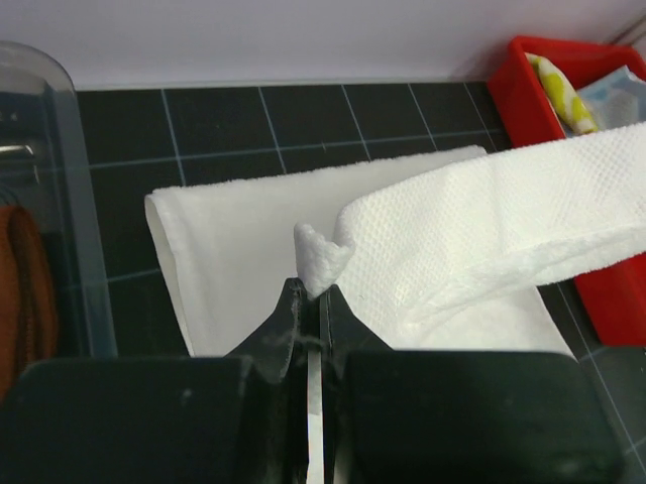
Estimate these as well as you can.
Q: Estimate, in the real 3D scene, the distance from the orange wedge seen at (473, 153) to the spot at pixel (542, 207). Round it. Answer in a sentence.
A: This photo doesn't show any orange wedge.
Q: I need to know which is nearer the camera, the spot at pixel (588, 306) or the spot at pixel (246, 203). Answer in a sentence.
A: The spot at pixel (246, 203) sits closer.
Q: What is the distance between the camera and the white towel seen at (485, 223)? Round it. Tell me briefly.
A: Approximately 9 inches.
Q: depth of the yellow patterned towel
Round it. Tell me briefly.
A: Roughly 21 inches.
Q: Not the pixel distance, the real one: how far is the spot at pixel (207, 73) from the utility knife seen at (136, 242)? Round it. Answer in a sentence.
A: I'd need a view that shows the utility knife, and this one doesn't.
